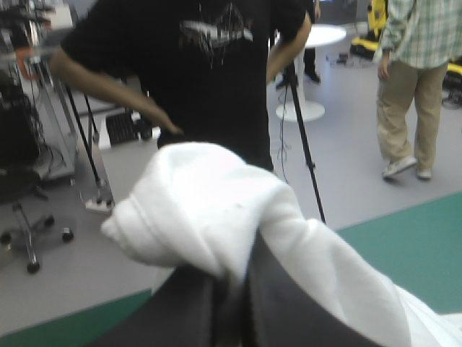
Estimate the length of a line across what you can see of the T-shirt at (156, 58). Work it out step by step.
Actual size ≈ 52.2 cm
Edge pixels: (66, 39), (265, 81)
Size in the image = √((265 − 66)² + (81 − 39)²) = 203 px
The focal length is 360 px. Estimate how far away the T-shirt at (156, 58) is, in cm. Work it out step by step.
Distance from the camera = focal length × actual size / size in the image = 360 × 52.2 / 203 = 92.6 cm
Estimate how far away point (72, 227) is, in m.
2.408
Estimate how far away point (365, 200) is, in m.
2.214
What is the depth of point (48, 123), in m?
2.830
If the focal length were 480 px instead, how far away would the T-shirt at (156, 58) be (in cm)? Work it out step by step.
Distance from the camera = focal length × actual size / size in the image = 480 × 52.2 / 203 = 123.4 cm
